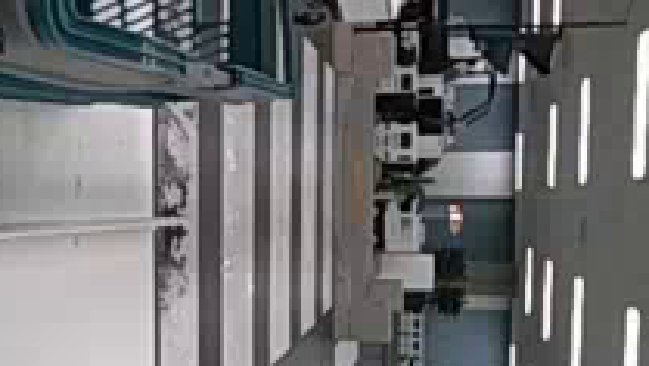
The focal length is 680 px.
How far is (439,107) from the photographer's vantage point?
971.3cm

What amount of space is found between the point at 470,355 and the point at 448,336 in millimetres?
562

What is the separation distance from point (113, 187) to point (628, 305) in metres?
6.49

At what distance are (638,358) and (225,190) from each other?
4394 millimetres

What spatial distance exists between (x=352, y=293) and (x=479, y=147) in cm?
780.2

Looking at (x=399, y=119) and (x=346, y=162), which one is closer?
(x=346, y=162)

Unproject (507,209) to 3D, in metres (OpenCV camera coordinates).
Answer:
(3.549, 0.551, 13.723)

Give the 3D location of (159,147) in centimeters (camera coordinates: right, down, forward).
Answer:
(-61.3, -13.1, 246.6)

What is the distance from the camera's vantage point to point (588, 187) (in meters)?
8.24

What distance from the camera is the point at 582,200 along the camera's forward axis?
27.690 ft

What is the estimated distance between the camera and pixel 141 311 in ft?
2.01

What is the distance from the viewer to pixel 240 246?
3478mm

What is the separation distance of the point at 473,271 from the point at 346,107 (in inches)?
307.39

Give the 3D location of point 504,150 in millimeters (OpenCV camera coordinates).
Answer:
(3526, -616, 13992)

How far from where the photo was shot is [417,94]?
9.77m

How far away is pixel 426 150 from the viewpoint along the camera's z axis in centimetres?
985.3

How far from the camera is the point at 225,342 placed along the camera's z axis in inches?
125.93

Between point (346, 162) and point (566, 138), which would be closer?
point (346, 162)

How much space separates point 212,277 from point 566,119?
7.59m

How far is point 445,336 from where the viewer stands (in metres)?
14.06
